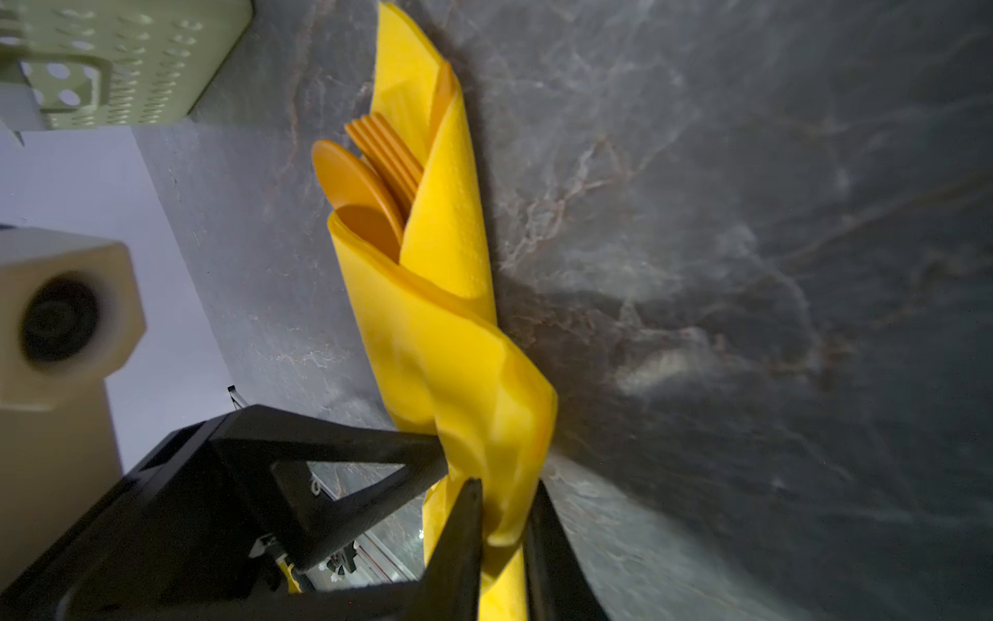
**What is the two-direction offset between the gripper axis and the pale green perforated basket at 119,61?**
The gripper should go 16.5 centimeters to the left and 10.6 centimeters up.

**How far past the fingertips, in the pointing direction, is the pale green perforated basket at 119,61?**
12.0 centimeters from the fingertips.

